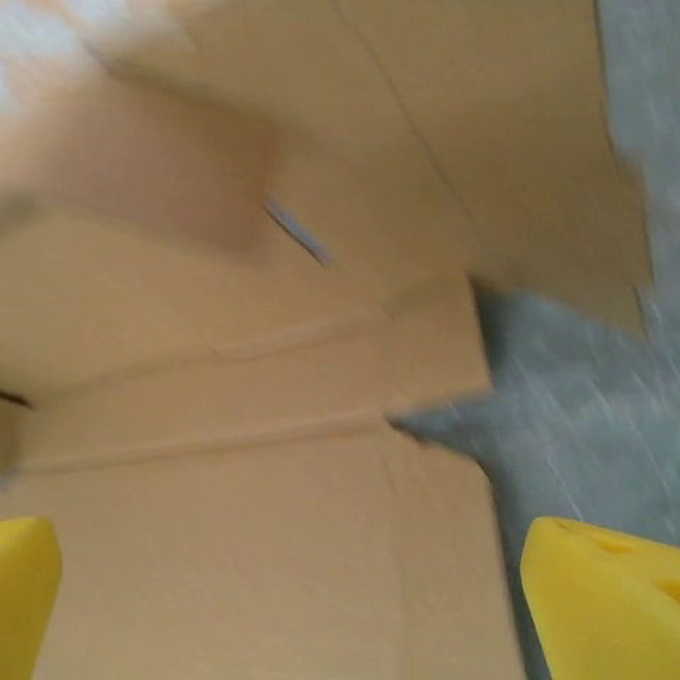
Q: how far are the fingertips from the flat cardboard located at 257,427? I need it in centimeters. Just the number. 17.9
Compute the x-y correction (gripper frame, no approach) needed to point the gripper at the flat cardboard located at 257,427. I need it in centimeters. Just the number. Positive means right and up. [-1.6, -8.7]
